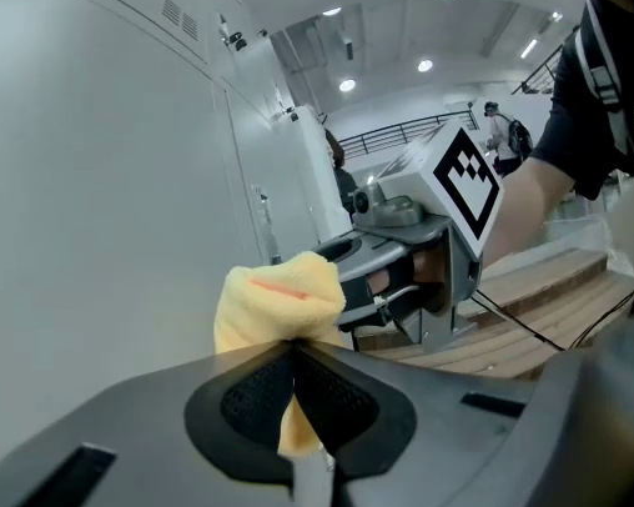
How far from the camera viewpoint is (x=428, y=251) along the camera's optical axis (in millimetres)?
108

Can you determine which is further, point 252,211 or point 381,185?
point 252,211

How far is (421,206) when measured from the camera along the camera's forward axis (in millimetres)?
109

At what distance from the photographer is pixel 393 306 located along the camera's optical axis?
13.0 cm

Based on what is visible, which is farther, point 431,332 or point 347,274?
point 431,332

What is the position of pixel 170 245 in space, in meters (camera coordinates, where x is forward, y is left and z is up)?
(0.104, 0.098, 0.005)

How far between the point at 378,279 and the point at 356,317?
0.082 feet

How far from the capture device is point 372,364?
7.4cm

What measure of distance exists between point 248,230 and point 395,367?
187 mm

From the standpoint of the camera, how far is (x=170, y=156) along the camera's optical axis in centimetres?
10.8

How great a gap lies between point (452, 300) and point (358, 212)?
9.9 cm

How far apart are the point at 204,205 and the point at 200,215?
0.012m

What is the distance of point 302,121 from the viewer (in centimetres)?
78.7

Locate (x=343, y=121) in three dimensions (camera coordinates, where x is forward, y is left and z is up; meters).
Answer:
(5.581, -1.003, 4.402)

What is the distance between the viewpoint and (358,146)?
585.8 centimetres

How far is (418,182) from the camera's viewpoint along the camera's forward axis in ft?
0.320
